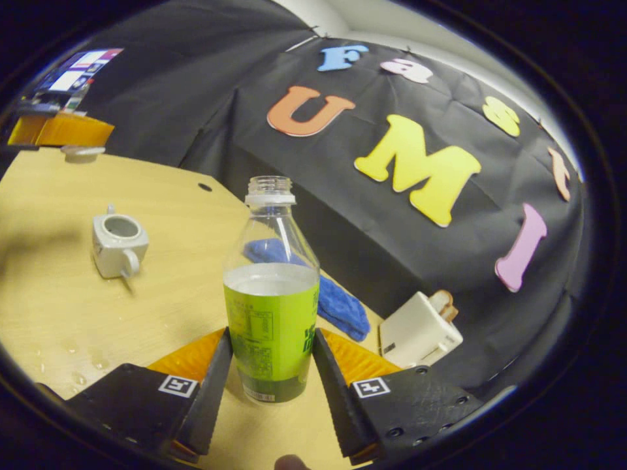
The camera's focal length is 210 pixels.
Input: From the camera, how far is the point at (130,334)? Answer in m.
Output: 0.13 meters
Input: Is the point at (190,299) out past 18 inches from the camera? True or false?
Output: False
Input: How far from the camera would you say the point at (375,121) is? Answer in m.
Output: 0.63 meters
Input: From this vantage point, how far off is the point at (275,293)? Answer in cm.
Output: 10 centimeters
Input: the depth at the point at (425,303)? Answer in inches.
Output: 16 inches
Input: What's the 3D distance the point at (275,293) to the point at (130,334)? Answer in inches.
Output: 7 inches
